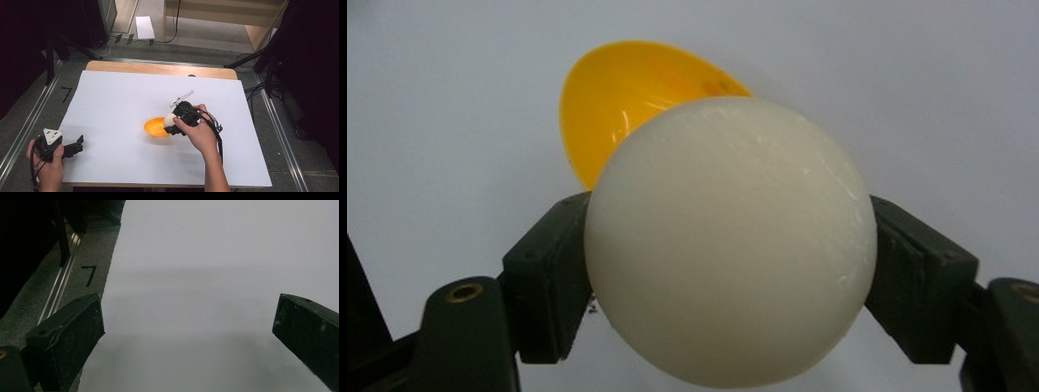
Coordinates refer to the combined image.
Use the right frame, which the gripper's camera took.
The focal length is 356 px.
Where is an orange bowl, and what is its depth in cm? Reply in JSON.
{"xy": [616, 106], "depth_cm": 17.1}
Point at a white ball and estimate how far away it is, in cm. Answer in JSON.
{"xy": [731, 245], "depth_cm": 7.5}
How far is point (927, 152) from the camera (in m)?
0.177
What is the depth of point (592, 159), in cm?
16.0
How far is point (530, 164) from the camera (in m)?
0.213
